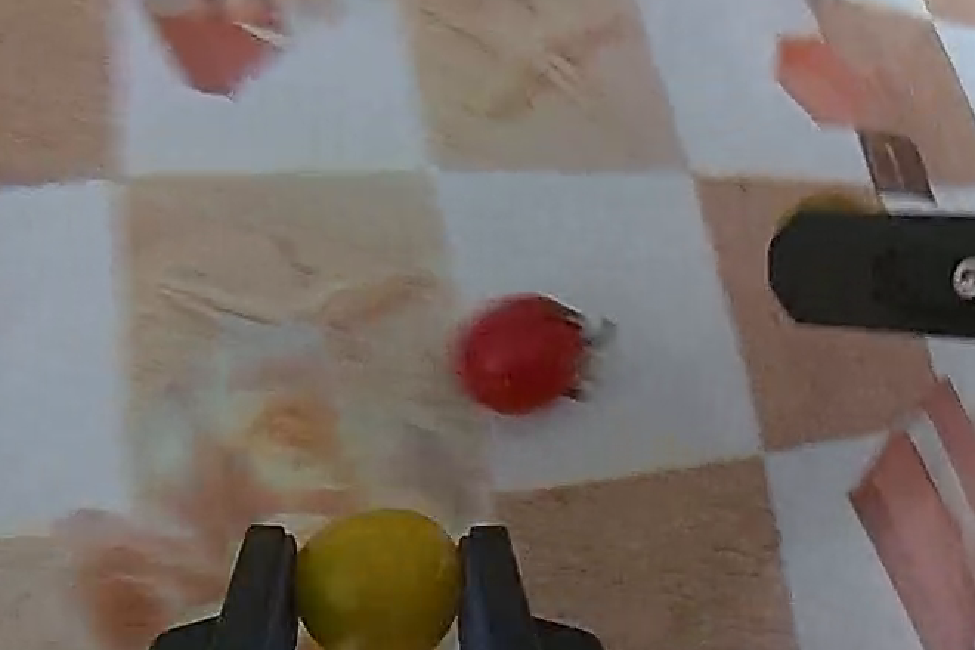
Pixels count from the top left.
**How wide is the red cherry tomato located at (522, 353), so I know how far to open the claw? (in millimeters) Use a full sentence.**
To fit around the red cherry tomato located at (522, 353), the fingers should spread 24 mm.

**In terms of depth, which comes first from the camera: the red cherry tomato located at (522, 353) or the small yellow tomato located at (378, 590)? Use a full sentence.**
When the red cherry tomato located at (522, 353) and the small yellow tomato located at (378, 590) are compared by distance to the camera, the closer is the small yellow tomato.

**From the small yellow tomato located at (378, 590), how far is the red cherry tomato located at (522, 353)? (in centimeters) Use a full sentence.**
In the real scene, the small yellow tomato located at (378, 590) and the red cherry tomato located at (522, 353) are separated by 6.0 cm, point to point.

